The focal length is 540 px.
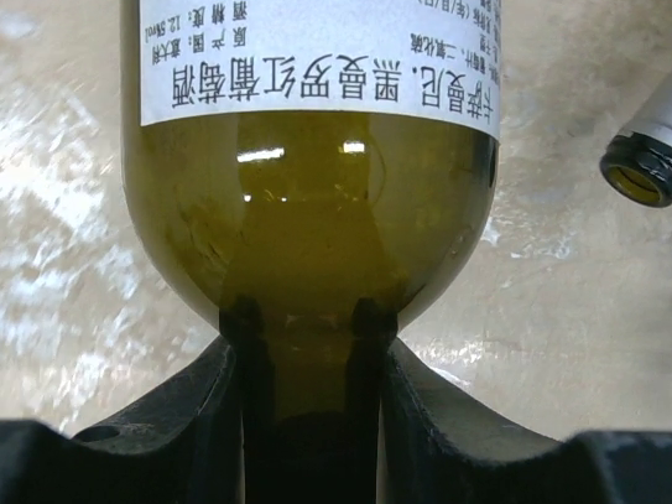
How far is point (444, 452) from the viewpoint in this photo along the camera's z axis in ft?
0.209

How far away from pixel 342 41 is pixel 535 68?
0.179 m

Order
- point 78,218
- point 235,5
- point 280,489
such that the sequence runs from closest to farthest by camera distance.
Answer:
point 235,5 < point 280,489 < point 78,218

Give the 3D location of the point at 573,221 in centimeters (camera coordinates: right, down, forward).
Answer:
(10.2, -1.3, 23.5)

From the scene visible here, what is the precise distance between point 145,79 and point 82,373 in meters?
0.175

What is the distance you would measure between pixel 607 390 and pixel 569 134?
0.116m

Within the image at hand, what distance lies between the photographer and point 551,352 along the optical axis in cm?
23.9

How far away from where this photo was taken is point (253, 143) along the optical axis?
0.077 m

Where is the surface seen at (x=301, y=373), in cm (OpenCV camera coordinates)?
(-0.6, 2.2, 9.7)

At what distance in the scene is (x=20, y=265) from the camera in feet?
0.696

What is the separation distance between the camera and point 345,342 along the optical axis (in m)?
0.097

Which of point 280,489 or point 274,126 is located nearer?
point 274,126

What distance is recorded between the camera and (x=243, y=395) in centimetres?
10.7

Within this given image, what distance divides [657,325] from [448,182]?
0.680 ft

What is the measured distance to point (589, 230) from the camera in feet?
0.775

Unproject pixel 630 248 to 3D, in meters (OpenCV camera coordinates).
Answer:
(0.129, -0.002, 0.239)

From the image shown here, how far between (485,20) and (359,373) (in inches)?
2.58

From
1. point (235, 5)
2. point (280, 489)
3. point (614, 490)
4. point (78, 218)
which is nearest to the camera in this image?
point (614, 490)

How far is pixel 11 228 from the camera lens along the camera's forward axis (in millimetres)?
211

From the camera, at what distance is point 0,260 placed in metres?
0.211

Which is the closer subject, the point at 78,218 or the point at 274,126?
the point at 274,126

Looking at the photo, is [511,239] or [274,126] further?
[511,239]

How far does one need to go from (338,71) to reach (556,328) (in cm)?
19.9
